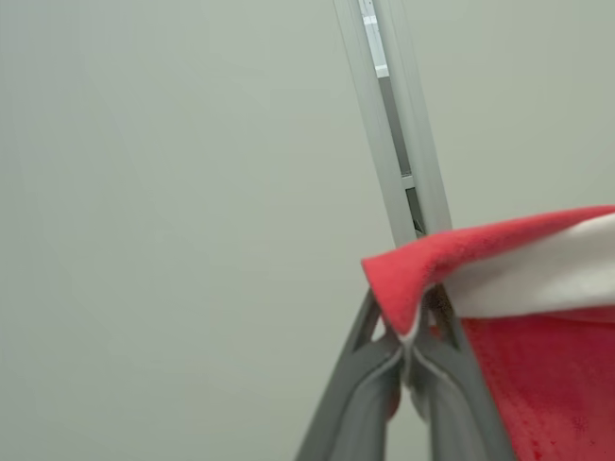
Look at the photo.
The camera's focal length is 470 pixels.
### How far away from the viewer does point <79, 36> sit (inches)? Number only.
22.4

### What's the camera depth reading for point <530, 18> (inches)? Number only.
23.2

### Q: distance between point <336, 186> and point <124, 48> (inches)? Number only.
11.3

